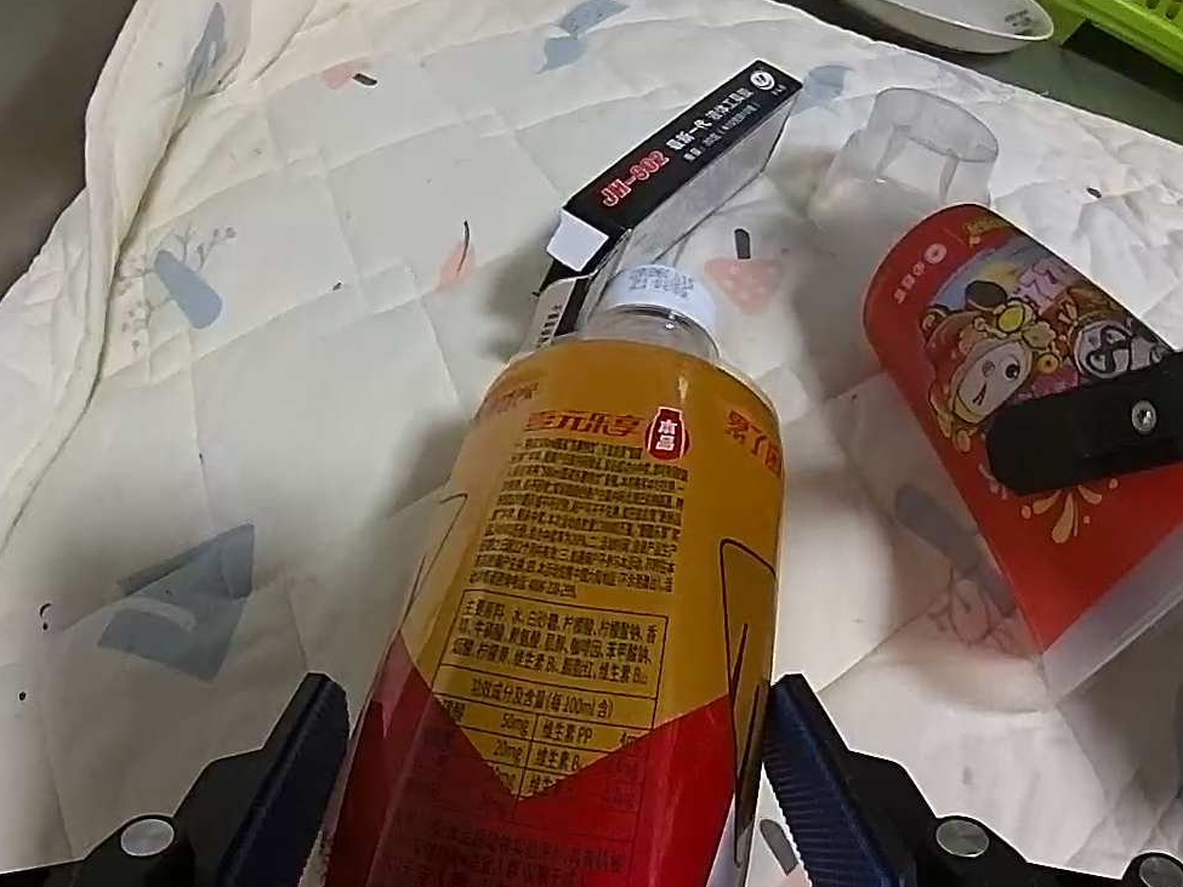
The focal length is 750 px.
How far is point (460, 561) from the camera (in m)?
0.114
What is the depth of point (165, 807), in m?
0.146
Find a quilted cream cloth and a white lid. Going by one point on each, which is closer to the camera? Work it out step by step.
Quilted cream cloth: at (154, 502), depth ≈ 18.6 cm
White lid: at (659, 289), depth ≈ 16.0 cm
Depths: 16.0 < 18.6
Closer to the camera: white lid
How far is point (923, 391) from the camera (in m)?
0.166
